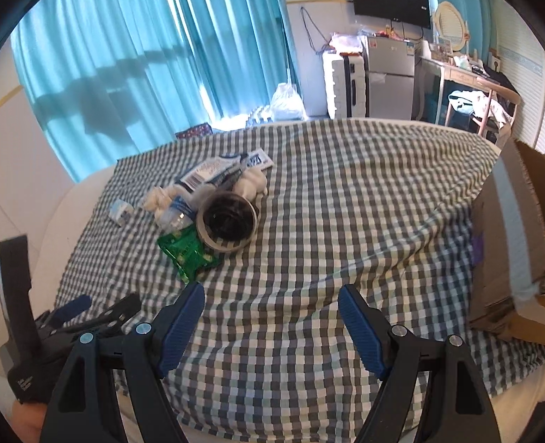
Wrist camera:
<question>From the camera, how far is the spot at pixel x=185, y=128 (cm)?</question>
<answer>166.7 centimetres</answer>
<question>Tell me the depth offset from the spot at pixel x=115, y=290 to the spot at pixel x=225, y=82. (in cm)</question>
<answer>147.2 centimetres</answer>
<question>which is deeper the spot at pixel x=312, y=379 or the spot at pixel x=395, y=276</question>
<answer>The spot at pixel x=395, y=276</answer>
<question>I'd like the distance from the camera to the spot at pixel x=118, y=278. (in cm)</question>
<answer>30.5 centimetres</answer>
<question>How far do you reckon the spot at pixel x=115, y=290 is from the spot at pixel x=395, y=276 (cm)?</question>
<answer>42.1 centimetres</answer>
